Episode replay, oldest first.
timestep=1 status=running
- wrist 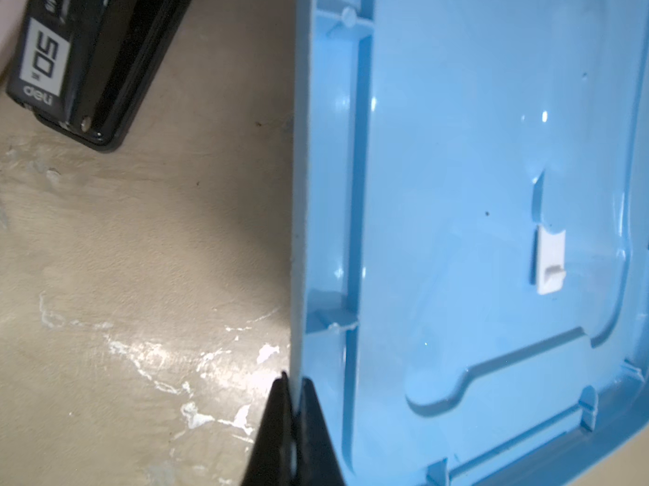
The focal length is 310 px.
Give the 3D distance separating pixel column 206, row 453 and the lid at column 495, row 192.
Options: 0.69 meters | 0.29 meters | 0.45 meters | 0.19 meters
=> 0.19 meters
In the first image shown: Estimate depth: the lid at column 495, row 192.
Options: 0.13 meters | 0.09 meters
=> 0.13 meters
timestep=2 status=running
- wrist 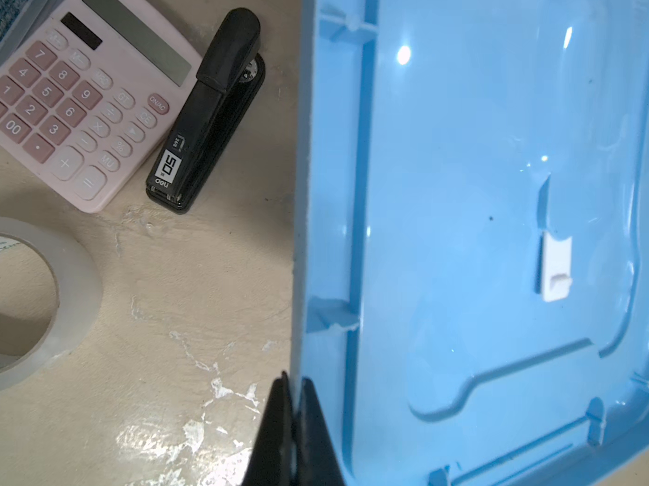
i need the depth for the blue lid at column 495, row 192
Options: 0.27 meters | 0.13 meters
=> 0.13 meters
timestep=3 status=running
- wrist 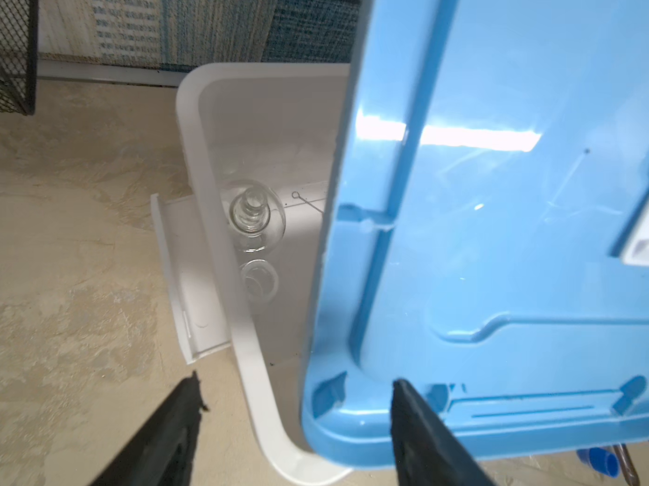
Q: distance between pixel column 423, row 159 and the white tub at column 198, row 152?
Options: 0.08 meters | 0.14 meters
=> 0.14 meters
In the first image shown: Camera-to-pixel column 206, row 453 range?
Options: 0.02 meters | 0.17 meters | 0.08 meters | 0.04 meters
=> 0.17 meters
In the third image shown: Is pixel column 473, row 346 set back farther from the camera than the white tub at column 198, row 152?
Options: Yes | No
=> No
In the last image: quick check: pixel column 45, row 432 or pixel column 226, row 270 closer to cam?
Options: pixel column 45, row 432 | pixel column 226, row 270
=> pixel column 226, row 270
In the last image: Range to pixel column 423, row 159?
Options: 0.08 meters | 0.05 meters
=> 0.08 meters
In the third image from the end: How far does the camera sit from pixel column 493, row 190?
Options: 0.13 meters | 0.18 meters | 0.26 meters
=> 0.13 meters
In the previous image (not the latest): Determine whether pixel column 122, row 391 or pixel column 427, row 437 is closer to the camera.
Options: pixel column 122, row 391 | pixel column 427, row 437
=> pixel column 427, row 437
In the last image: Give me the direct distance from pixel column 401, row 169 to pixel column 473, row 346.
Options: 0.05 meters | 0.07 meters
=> 0.07 meters
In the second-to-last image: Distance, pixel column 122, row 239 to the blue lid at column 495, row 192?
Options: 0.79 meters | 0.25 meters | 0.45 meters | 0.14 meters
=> 0.25 meters
